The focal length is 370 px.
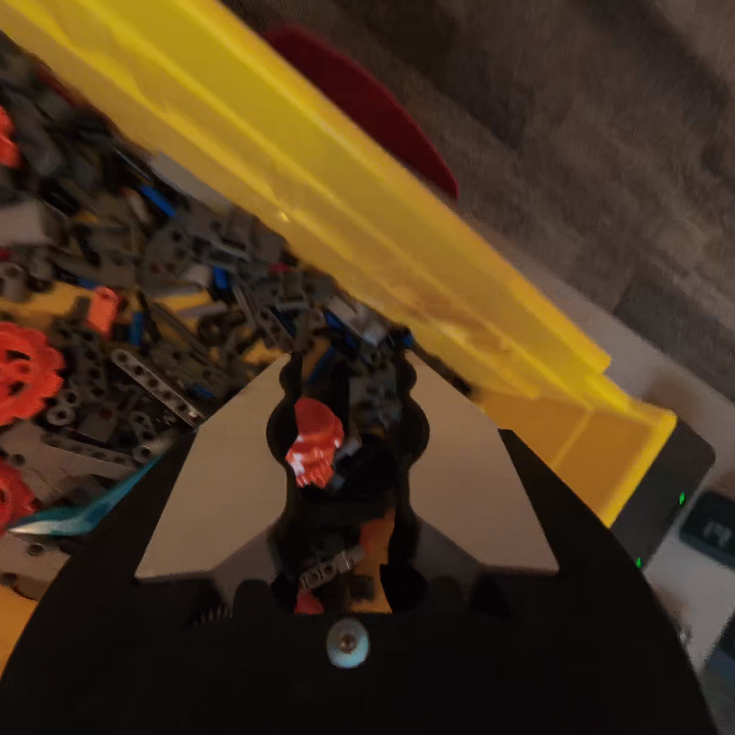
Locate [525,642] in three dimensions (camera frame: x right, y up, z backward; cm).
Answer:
(2.1, -3.7, -4.9)

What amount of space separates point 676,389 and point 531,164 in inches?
36.40

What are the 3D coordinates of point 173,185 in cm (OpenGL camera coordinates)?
(-8.1, 7.5, -15.4)

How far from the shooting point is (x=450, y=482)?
7.9 cm

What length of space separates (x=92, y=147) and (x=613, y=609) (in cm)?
21.9

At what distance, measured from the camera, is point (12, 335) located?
139 mm

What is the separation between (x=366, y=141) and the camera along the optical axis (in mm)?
90

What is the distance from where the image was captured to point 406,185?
0.307ft

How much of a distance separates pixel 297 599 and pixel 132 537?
13.9 cm

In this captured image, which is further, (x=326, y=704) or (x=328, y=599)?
(x=328, y=599)

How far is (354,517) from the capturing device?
7.08 inches

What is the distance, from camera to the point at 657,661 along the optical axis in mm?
51

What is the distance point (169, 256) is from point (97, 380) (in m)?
0.06

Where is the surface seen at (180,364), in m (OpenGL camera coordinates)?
(-0.084, 0.001, -0.162)

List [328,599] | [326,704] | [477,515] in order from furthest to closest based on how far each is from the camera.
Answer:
[328,599] > [477,515] > [326,704]

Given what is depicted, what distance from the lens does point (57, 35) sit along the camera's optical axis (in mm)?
112

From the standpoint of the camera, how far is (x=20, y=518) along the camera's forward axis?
14.8 centimetres

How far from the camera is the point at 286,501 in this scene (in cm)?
7.3

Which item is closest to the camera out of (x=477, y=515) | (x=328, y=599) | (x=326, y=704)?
(x=326, y=704)

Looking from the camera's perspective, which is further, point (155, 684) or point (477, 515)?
point (477, 515)

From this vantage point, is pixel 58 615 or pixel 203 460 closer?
pixel 58 615

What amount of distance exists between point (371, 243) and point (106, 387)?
0.12 meters
